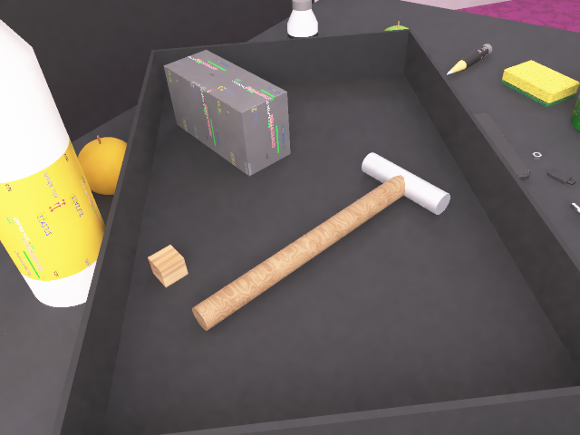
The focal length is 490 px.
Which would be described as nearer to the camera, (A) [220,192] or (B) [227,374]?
(B) [227,374]

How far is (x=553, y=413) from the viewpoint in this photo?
1.101ft

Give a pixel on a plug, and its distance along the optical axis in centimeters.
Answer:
(560,177), 59.2 centimeters

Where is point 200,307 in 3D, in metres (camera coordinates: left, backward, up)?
(0.080, -0.443, -0.081)

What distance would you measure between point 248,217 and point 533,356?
317 millimetres

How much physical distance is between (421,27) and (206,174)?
1.885ft

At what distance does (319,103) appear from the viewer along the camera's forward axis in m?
0.749

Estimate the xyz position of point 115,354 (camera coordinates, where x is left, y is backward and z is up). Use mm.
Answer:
(154, -435, -121)

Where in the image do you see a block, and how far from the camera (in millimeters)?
[168,265], 483 millimeters

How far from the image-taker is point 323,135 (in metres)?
0.685

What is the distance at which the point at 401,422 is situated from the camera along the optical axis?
1.057 feet

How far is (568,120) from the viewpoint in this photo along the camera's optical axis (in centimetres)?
69.0

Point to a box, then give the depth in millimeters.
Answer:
(230, 111), 578 millimeters

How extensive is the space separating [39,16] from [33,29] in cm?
1.9

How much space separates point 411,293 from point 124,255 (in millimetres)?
285

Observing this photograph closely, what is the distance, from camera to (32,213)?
0.406 metres

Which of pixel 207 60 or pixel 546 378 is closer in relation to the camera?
pixel 546 378

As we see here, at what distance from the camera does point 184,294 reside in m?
0.487

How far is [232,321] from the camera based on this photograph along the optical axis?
0.461 meters

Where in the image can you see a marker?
(472,58)

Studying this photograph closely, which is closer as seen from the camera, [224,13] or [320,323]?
[320,323]
